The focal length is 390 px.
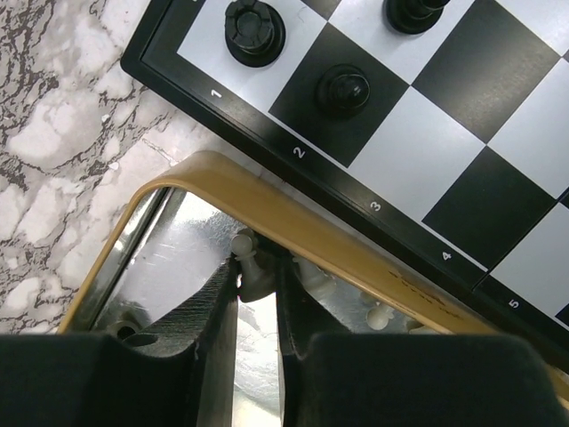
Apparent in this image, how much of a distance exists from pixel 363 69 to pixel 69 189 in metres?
0.115

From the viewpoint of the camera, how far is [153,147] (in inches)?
5.54

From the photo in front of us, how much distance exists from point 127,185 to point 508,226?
0.137 metres

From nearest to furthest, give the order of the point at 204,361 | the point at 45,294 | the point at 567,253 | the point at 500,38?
the point at 204,361, the point at 500,38, the point at 567,253, the point at 45,294

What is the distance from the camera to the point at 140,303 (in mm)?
156

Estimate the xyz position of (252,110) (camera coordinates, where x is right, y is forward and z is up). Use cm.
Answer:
(-1.0, 12.1, 3.2)

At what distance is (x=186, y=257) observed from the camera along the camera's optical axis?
0.150m

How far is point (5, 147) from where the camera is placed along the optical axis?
141 millimetres

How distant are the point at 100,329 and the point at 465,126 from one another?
0.519 ft

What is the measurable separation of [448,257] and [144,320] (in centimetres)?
12.2

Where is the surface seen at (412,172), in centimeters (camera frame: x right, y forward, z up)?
(4.1, 12.6, 1.3)

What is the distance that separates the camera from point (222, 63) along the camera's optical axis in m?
0.117

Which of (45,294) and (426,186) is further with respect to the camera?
(45,294)

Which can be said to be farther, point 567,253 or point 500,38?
point 567,253

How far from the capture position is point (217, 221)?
145 millimetres

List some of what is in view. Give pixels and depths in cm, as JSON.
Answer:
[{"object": "black pawn", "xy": [343, 89], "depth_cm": 11.2}, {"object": "cream pawn", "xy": [252, 258], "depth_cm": 13.7}, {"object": "black rook", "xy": [254, 29], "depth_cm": 9.3}]

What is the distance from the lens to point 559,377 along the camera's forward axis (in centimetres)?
14.2

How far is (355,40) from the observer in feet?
0.375
